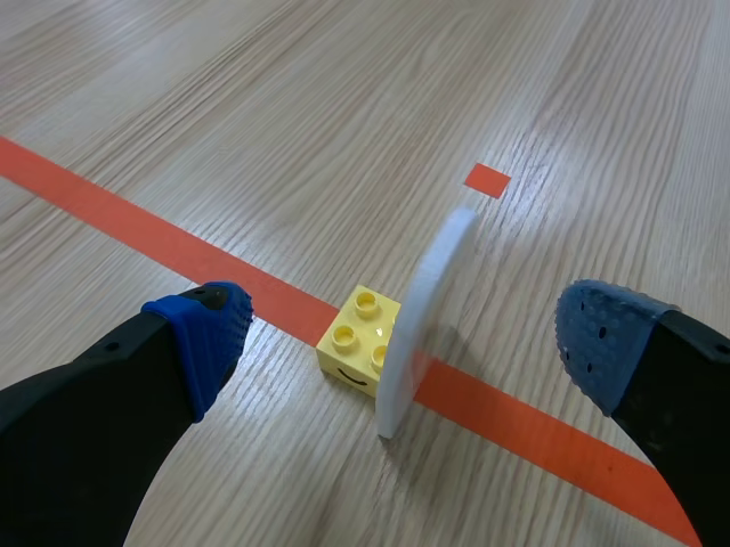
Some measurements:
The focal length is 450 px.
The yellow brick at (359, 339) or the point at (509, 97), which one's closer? The yellow brick at (359, 339) is closer to the camera.
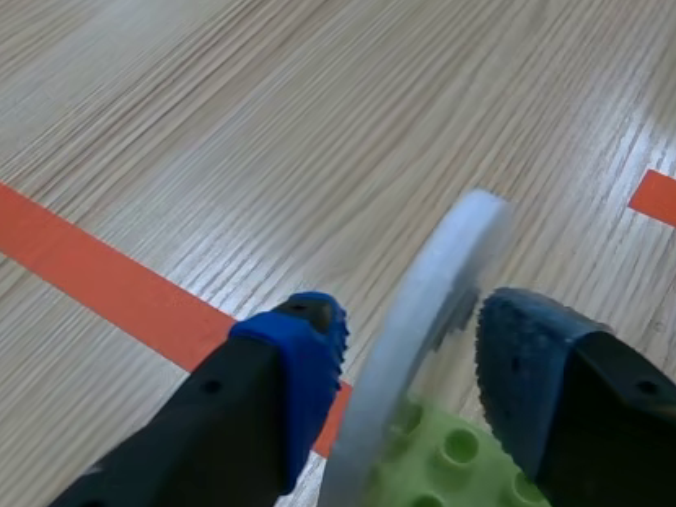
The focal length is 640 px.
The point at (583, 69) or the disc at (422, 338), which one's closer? The disc at (422, 338) is closer to the camera.
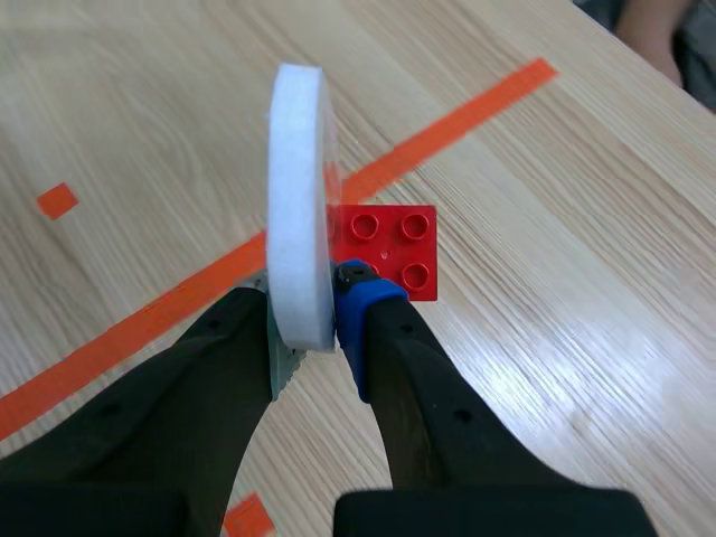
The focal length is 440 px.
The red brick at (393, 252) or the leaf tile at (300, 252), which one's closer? The leaf tile is closer to the camera.
